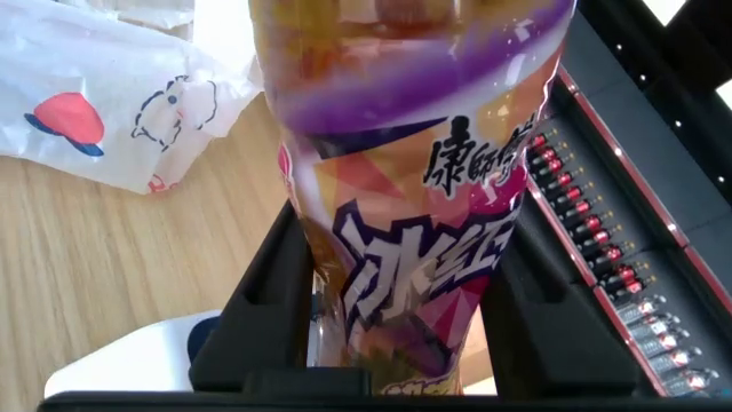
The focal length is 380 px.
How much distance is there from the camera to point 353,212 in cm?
7.1

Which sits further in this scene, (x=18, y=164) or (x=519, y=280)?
(x=18, y=164)

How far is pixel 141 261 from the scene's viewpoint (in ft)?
0.621

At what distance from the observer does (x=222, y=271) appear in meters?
0.234

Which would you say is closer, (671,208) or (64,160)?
(64,160)

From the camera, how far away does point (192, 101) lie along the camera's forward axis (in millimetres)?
203

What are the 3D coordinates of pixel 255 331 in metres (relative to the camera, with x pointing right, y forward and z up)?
(-0.021, 0.072, -0.024)

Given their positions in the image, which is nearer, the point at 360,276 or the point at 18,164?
the point at 360,276

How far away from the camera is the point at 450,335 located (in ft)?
0.313

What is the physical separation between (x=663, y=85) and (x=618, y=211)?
68.2 centimetres

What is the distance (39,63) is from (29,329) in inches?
3.85

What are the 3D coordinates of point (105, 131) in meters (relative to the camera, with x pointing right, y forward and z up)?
(-0.116, 0.166, 0.034)

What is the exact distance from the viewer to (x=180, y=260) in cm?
21.1

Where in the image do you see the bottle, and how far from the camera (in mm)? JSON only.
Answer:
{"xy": [399, 196], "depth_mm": 68}

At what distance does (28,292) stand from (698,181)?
2.151 m

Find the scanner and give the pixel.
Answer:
(136, 355)

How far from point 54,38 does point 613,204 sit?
1.958 meters

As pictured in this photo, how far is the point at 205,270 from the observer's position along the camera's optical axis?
0.222 meters

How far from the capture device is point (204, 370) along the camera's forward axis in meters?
0.065
